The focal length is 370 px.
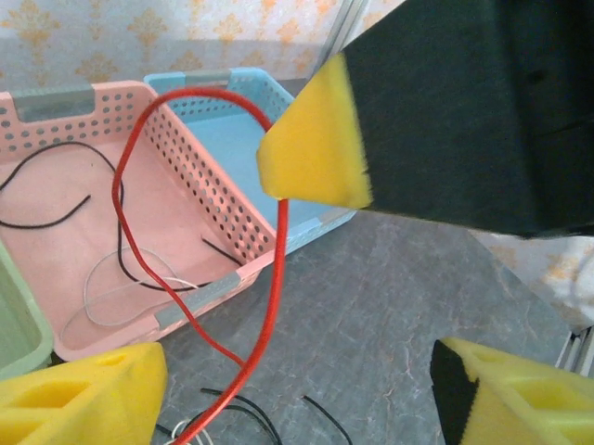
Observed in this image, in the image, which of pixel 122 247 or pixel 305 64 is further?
pixel 305 64

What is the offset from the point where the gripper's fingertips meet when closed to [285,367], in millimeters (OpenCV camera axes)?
(-9, 115, 284)

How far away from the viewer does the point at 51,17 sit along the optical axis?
17.20 inches

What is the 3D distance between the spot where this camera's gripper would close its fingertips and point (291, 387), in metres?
0.303

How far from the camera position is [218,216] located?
1.410 feet

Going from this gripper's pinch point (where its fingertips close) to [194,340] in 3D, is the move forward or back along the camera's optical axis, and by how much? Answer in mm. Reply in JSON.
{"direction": "forward", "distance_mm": 267}

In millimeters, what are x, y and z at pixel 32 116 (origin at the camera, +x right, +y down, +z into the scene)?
(-280, -116, 390)

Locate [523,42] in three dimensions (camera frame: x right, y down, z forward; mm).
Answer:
(41, -32, 64)

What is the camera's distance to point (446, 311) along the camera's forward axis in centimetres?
51.5

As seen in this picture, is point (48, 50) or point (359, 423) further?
point (48, 50)

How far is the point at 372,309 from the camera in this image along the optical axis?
468mm

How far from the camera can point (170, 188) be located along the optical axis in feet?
1.532

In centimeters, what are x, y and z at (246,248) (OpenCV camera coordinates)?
(-5.2, 2.9, 41.1)

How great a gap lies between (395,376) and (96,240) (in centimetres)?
36.5

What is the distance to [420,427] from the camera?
15.30 inches

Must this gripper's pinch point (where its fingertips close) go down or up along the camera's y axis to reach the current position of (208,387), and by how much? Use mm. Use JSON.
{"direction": "down", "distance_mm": 119}

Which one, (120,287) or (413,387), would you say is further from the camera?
(413,387)

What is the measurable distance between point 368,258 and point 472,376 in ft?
1.511

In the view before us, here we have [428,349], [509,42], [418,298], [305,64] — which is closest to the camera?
[509,42]

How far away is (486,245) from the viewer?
0.716 meters

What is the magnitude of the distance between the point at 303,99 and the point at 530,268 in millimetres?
743

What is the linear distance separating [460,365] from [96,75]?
601 mm

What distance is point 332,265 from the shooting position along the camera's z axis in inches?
19.36

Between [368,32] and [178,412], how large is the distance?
1.104 feet

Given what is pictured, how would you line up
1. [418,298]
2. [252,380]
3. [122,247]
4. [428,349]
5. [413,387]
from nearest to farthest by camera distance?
[252,380]
[122,247]
[413,387]
[428,349]
[418,298]

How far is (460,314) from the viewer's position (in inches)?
20.52
